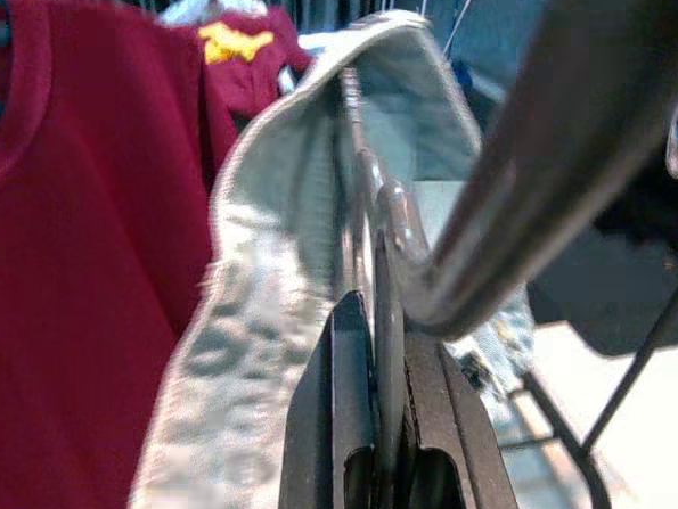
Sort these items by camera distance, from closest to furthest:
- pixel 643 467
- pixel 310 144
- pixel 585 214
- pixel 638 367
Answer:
pixel 585 214 < pixel 310 144 < pixel 638 367 < pixel 643 467

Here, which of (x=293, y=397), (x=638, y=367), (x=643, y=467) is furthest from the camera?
(x=643, y=467)

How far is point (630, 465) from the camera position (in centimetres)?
88.4

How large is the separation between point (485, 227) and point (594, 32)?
0.023m

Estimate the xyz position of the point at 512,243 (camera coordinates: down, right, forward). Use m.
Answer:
(-0.001, 0.021, 0.056)

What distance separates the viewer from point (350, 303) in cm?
9.0

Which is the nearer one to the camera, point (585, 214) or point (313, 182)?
point (585, 214)

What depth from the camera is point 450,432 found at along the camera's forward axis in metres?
0.068

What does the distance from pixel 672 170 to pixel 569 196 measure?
50.4 centimetres

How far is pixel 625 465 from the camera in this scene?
2.900 ft

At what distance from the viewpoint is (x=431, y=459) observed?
0.066 metres

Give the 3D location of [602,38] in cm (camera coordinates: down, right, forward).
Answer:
(-2.1, 2.6, 4.4)

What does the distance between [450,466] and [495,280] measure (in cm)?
2.7

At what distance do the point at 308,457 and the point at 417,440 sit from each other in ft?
0.052

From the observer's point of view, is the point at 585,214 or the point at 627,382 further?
the point at 627,382

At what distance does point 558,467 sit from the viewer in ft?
2.878

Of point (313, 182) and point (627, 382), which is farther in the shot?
point (627, 382)

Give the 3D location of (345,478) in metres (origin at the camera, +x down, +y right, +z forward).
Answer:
(0.031, 0.001, 0.065)

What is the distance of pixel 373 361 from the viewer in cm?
7.6

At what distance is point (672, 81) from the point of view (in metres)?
0.045

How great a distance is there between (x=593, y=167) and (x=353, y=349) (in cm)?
4.6

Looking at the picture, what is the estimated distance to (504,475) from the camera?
2.68 inches

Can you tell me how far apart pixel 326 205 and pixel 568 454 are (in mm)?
852
